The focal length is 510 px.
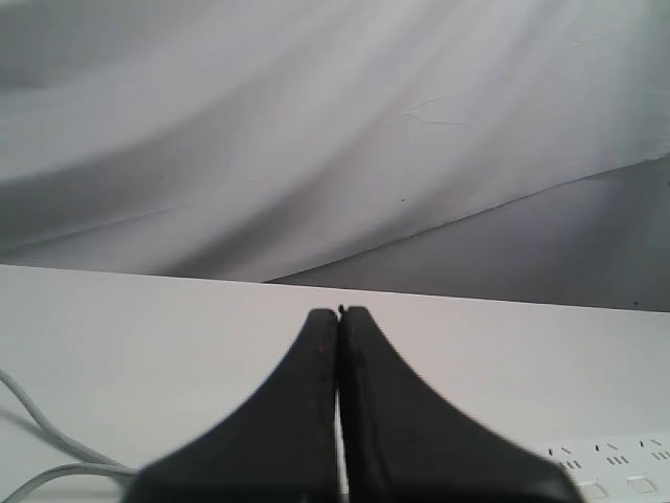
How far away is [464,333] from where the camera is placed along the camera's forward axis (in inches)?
25.13

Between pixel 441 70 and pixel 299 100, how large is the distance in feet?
0.77

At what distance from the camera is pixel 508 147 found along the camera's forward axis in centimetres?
89.5

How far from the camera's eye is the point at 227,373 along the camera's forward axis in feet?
1.67

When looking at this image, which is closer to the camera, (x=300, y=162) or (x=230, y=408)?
(x=230, y=408)

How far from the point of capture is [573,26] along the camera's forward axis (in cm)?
83.2

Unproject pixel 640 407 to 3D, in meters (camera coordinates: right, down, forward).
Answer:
(0.310, 0.180, 0.526)

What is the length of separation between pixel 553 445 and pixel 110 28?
755 millimetres

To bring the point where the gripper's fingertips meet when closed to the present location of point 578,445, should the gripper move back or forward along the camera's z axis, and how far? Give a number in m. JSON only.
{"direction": "forward", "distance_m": 0.291}

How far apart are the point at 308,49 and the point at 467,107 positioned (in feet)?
0.92

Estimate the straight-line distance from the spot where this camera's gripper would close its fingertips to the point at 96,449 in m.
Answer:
0.36

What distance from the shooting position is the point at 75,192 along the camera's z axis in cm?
81.8

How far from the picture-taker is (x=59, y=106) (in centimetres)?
77.1

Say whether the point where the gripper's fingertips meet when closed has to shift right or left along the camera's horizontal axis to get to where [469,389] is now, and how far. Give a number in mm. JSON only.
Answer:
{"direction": "right", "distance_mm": 137}

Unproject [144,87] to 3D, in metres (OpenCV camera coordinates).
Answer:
(-0.284, -0.213, 0.785)

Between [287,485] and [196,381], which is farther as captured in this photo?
[196,381]

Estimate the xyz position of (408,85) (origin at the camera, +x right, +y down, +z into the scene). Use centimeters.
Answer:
(12.4, -23.3, 84.3)

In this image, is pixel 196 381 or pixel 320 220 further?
pixel 320 220

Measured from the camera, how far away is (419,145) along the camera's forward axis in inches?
34.60

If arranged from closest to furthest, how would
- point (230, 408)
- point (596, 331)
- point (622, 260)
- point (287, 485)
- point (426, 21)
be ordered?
point (287, 485), point (230, 408), point (596, 331), point (426, 21), point (622, 260)

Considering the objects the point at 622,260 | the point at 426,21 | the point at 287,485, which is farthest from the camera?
the point at 622,260

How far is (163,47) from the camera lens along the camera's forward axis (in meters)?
0.77

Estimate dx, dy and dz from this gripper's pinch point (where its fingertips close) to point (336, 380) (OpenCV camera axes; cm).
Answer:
(-0.1, -0.4, -2.7)

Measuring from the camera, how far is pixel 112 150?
2.646 ft

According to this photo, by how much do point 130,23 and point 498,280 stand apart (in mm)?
764

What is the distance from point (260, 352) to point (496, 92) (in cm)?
58.9

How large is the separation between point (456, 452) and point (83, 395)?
0.47 meters
